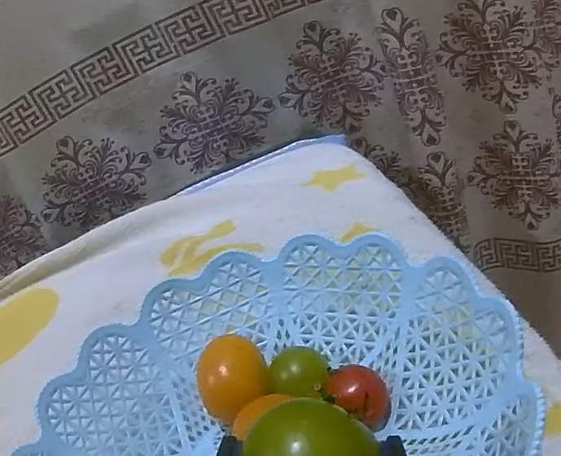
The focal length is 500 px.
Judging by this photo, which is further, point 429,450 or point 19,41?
point 19,41

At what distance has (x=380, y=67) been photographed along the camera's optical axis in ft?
1.820

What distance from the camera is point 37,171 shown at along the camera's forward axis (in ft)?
1.796

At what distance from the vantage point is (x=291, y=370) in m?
0.215

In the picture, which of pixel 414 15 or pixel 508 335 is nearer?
pixel 508 335

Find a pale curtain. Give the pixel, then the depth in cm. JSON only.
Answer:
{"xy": [232, 63], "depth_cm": 54.6}

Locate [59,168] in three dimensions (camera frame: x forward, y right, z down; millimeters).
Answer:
(552, -261, -80)

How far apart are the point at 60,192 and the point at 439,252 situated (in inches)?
17.98

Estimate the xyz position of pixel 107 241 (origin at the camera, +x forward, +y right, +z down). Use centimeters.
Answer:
(49.1, -17.7, 0.9)

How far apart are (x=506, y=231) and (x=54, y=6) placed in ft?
2.002

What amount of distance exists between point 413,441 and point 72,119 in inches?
19.87

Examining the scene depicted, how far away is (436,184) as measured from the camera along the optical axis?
1.751ft

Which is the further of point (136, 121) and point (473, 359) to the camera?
point (136, 121)

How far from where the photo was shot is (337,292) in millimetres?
244

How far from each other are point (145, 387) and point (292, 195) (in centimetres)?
21.5

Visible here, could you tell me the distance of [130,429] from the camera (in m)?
0.224

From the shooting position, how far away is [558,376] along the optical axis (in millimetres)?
186

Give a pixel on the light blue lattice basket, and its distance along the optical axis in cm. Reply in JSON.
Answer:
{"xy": [118, 396], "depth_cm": 23.1}

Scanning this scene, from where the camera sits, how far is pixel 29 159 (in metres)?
0.539
